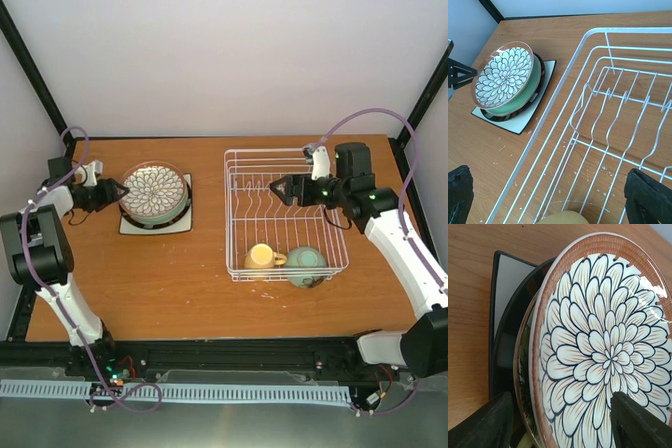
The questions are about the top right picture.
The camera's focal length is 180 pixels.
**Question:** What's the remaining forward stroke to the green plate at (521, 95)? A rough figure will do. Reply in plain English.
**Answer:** 331 millimetres in the pointing direction.

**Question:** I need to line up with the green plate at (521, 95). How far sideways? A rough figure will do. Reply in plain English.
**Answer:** Roughly 63 millimetres left.

